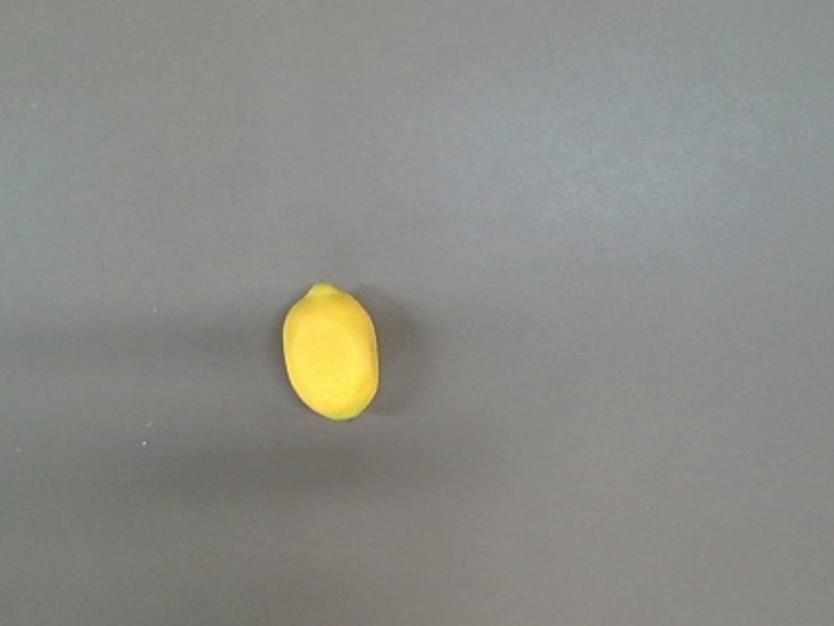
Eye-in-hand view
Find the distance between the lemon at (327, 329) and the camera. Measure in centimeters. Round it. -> roughly 49 cm
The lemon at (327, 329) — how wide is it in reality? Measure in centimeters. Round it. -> roughly 6 cm
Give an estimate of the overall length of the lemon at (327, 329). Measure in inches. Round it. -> roughly 3 in
